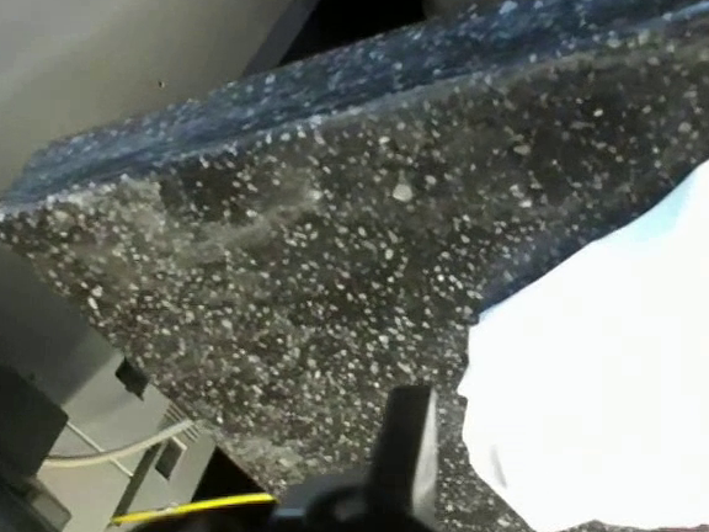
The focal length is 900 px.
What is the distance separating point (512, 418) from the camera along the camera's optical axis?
23.3 cm

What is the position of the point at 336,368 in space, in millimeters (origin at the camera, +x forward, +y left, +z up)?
(269, 5, -30)

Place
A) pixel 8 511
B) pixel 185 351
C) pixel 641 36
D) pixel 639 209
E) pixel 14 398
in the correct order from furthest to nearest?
pixel 14 398
pixel 8 511
pixel 185 351
pixel 639 209
pixel 641 36

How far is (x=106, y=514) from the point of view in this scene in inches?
25.46

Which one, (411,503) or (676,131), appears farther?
(676,131)

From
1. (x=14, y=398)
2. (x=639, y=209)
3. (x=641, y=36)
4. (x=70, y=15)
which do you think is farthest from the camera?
(x=70, y=15)

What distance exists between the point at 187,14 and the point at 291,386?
649mm

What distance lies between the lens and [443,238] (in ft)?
0.71

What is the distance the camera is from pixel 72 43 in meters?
0.75

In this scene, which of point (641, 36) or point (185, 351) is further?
point (185, 351)

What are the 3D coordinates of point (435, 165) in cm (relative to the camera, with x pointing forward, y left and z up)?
(20.3, -1.8, 2.2)

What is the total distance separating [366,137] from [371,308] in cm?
5.8

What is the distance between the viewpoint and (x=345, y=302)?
245 millimetres

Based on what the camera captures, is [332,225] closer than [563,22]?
No

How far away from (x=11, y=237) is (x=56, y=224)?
0.057 feet

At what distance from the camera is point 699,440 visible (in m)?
0.21

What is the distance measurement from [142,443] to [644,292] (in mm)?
506

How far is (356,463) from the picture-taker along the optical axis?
30.3 centimetres

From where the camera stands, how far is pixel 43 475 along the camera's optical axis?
599 millimetres

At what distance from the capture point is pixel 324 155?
8.27 inches

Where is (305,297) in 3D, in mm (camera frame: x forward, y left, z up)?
(248, 12, -9)

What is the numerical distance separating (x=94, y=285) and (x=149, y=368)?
1.44 inches

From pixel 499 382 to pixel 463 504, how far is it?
0.09 meters
